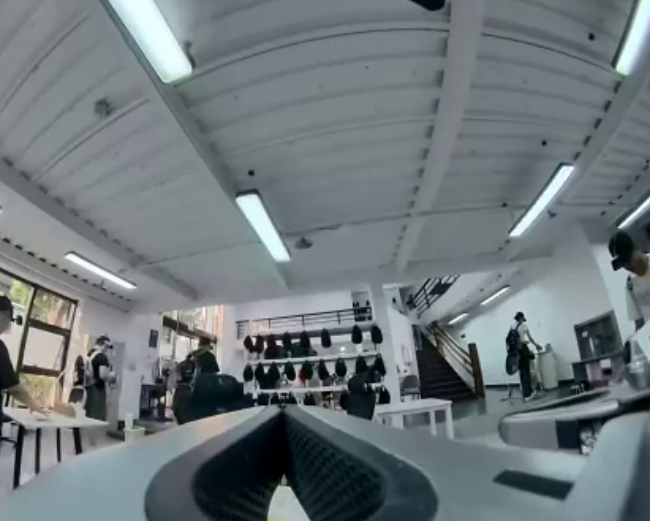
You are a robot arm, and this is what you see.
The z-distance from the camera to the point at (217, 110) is 1.64 meters.
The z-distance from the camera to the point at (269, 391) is 3.18 meters.
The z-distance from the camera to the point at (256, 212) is 2.22 meters.
